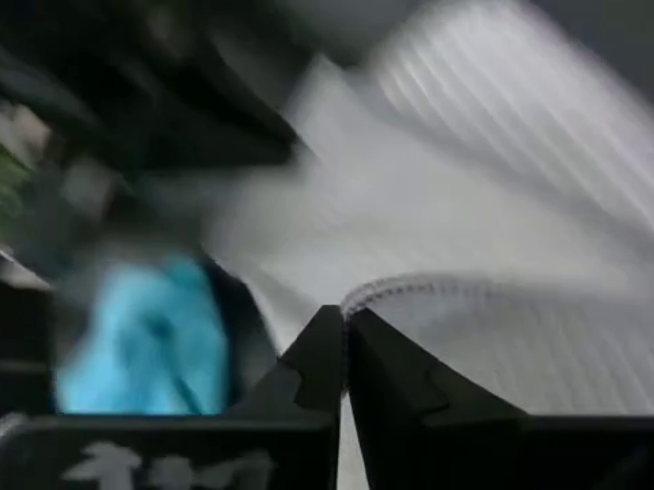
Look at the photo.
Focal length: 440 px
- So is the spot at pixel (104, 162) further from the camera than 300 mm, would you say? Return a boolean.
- False
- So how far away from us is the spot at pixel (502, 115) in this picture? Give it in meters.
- Roughly 0.194 m.
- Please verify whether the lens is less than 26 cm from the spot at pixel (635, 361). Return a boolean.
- True
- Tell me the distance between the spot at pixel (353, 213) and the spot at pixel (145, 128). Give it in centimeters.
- The distance is about 11.1 cm.
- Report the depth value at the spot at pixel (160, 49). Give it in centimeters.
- The depth is 18.7 cm.
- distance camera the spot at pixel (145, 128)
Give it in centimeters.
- The spot at pixel (145, 128) sits about 17.9 cm away.
